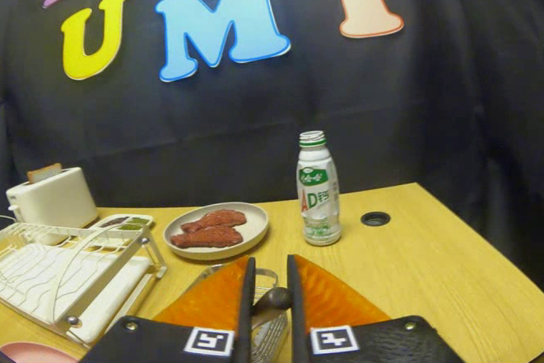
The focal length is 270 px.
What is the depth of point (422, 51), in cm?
55.2
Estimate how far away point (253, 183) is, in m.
0.658
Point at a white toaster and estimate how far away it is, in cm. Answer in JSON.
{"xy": [53, 202], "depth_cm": 45.9}
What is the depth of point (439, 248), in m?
0.319
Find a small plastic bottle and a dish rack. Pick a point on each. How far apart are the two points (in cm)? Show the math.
Small plastic bottle: pixel (317, 170), depth ≈ 37.1 cm
Dish rack: pixel (72, 281), depth ≈ 29.5 cm
Offset in the image plane ≈ 44.6 cm
Depth offset = 37.1 − 29.5 = 7.6 cm
Distance = √(offset in the image plane² + depth offset²) = √(44.6² + 7.6²) = 45.2 cm
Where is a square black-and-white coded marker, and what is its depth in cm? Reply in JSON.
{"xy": [331, 339], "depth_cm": 6.0}
